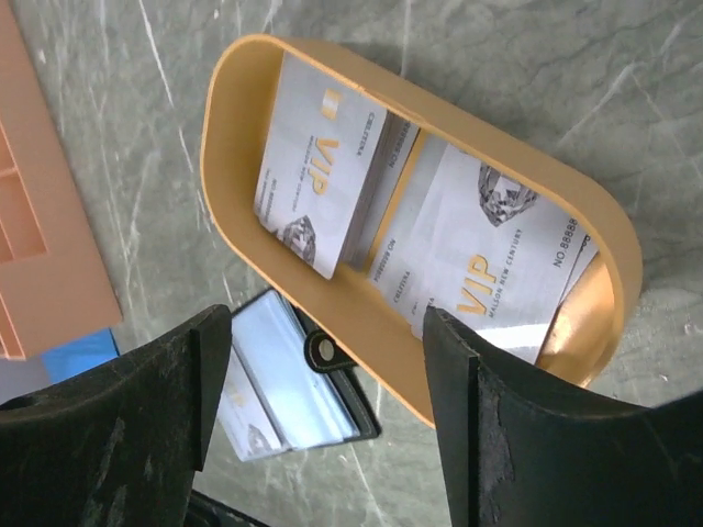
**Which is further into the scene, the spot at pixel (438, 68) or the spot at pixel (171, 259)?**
spot at pixel (171, 259)

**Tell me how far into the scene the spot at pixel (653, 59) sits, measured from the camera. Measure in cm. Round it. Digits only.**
14

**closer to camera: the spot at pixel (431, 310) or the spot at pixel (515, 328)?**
spot at pixel (431, 310)

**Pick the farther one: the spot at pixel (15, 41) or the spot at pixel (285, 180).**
spot at pixel (15, 41)

